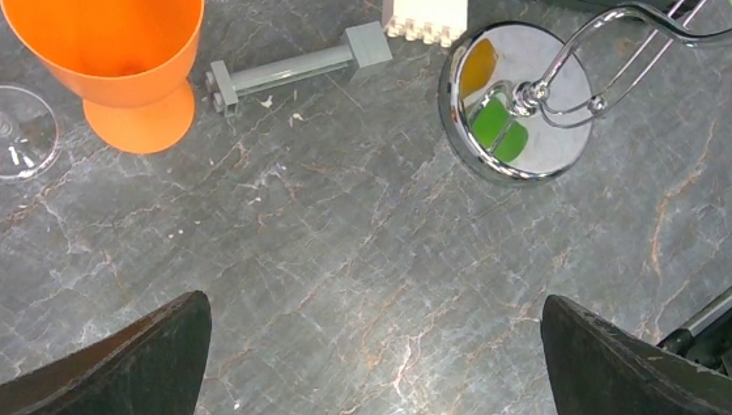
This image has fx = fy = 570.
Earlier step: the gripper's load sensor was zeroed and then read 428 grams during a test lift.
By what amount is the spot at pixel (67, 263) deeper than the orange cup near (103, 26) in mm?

59

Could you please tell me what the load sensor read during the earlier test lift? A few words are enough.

428 grams

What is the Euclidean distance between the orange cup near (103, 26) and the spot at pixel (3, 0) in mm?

83

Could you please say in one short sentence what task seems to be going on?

An open, empty gripper seems to be getting ready to pick something up from a grey surface.

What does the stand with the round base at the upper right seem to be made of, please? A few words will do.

Shiny, chrome-like metal

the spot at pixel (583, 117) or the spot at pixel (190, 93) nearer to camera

spot at pixel (190, 93)

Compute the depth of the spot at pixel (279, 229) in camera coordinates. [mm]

432

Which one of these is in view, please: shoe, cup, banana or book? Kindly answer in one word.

Cup

